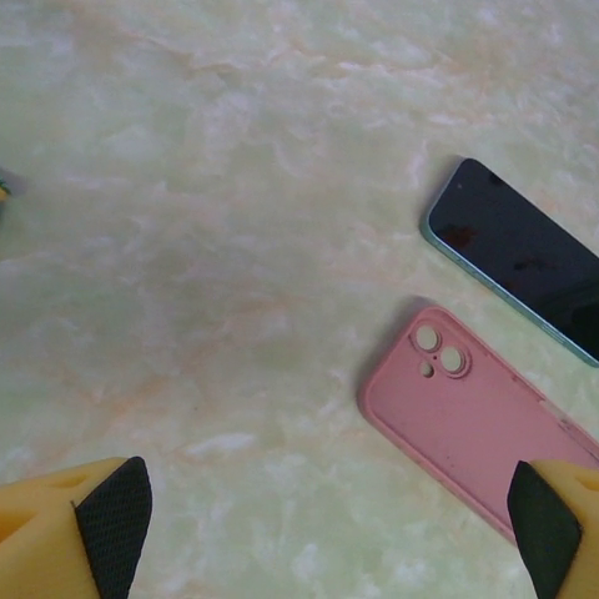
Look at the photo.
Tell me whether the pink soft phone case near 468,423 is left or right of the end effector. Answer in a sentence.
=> To grasp the pink soft phone case near 468,423, the jaws have to slide right.
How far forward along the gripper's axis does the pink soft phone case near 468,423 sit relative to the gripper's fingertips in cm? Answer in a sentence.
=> For the fingertips to be even with the pink soft phone case near 468,423, the arm must advance 12.5 centimeters.
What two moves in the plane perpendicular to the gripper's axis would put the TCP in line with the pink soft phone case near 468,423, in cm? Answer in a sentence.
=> To line the gripper up with the pink soft phone case near 468,423 in its own frame, it should move 7.1 centimeters to the right and 11.0 centimeters down.
